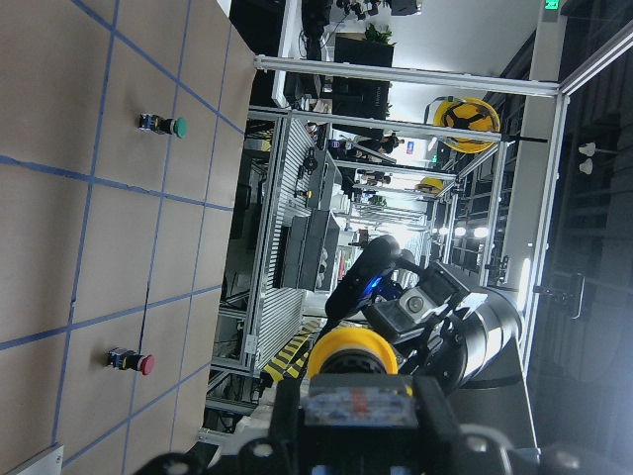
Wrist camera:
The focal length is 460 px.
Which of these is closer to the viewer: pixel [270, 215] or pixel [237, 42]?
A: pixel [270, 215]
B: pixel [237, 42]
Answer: B: pixel [237, 42]
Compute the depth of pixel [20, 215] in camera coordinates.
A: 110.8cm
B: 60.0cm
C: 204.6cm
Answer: B: 60.0cm
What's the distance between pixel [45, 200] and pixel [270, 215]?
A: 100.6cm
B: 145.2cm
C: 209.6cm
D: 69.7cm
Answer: B: 145.2cm
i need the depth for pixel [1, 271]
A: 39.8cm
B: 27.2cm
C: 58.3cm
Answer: C: 58.3cm
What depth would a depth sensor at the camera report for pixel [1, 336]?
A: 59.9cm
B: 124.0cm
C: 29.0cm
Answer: A: 59.9cm
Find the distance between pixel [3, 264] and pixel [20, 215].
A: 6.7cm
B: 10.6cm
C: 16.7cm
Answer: A: 6.7cm
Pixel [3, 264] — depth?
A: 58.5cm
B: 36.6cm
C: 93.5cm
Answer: A: 58.5cm
